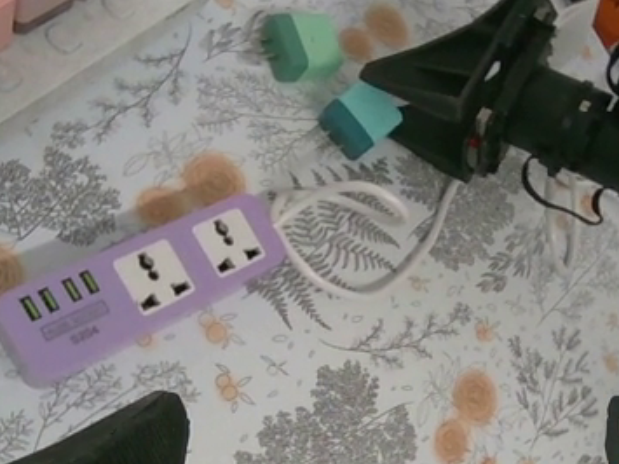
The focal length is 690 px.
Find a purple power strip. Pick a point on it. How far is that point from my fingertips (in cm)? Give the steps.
Where the fingertips would meet: pixel (393, 408), depth ~ 14.9 cm
Purple power strip: pixel (77, 313), depth ~ 34.7 cm
Ahead = object depth - fingertip depth = 34.7 - 14.9 = 19.8 cm
Right of the fingertips ~ -15.9 cm
Down from the fingertips ~ -2.3 cm
Total distance = sqrt(ahead**2 + right**2 + down**2) = sqrt(19.8**2 + (-15.9)**2 + (-2.3)**2) = 25.5 cm
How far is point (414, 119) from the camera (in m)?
0.506
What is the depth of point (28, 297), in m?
0.336
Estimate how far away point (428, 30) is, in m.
0.572
